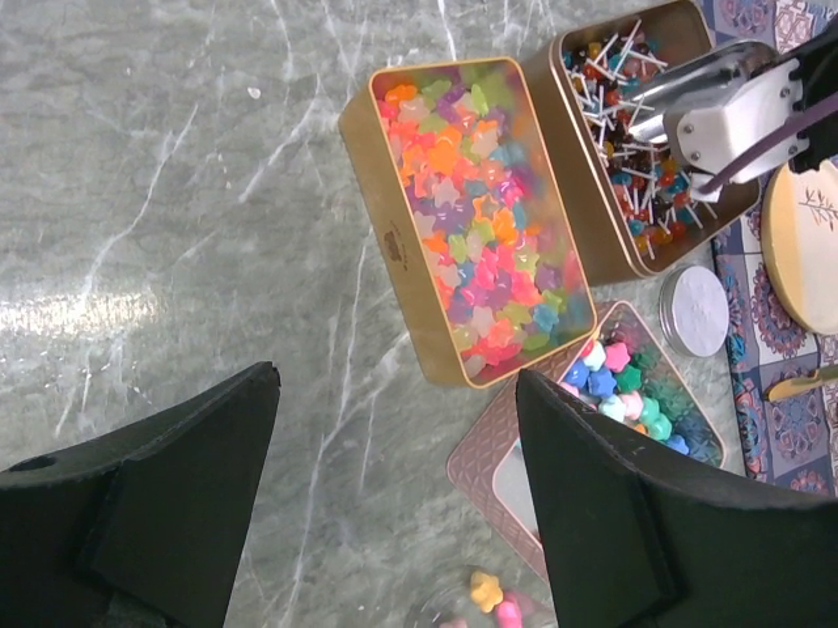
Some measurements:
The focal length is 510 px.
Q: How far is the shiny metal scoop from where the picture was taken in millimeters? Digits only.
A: 324
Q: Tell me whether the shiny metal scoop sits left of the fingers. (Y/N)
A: N.
